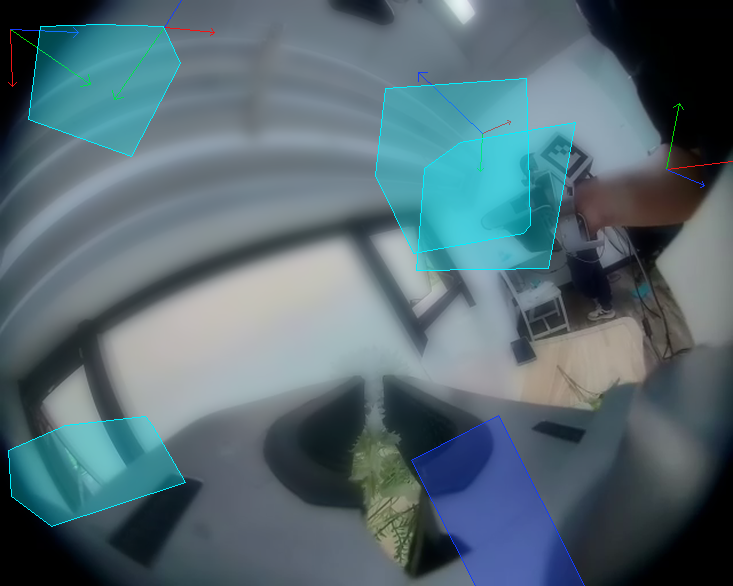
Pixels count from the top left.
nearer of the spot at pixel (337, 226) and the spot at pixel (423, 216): The spot at pixel (337, 226)
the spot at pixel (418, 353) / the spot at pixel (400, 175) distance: 53.5 inches
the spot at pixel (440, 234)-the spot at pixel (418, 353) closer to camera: The spot at pixel (418, 353)
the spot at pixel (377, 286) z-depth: 45.0 inches
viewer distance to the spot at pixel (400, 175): 47.9 inches
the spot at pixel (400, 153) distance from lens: 41.3 inches
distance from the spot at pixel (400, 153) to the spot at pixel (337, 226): 28.4 inches
